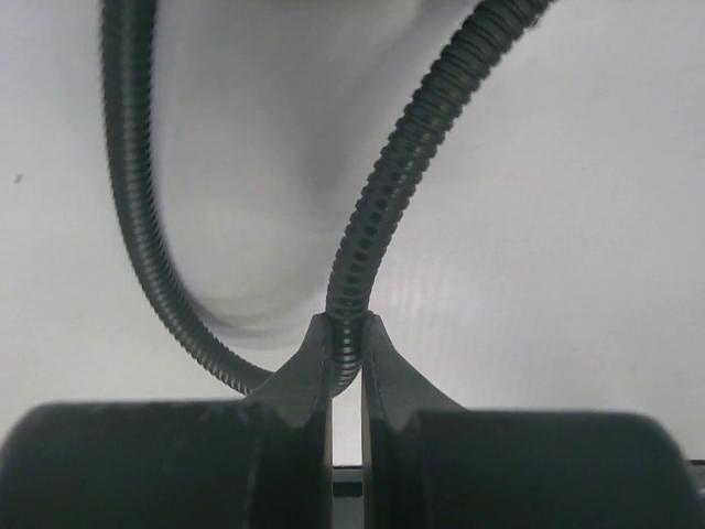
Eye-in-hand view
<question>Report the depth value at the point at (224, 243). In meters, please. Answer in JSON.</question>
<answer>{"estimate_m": 0.178}</answer>
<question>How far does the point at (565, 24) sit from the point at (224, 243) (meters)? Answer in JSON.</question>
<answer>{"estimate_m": 0.143}</answer>
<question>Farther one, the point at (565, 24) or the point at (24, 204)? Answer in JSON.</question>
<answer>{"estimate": "point at (24, 204)"}</answer>
